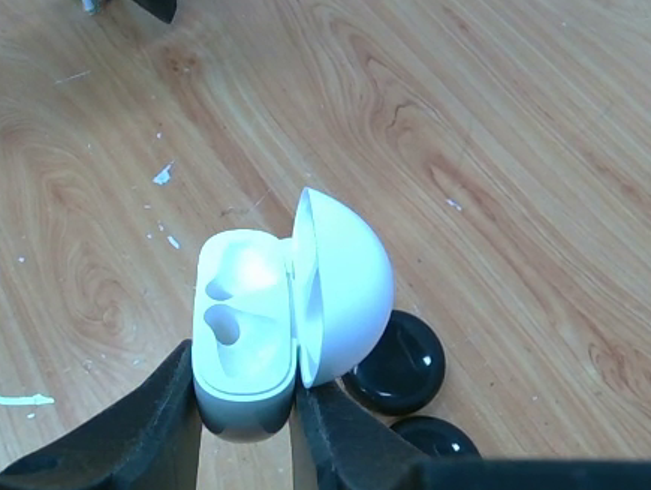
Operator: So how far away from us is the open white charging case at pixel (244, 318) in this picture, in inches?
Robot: about 4.6 inches
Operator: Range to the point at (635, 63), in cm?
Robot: about 38.6 centimeters
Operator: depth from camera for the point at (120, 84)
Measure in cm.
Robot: about 34.5 centimeters
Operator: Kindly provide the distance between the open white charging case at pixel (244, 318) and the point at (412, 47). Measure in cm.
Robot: about 30.3 centimeters
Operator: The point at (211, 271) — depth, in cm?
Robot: about 12.5 centimeters
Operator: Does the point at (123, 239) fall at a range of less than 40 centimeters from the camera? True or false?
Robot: true
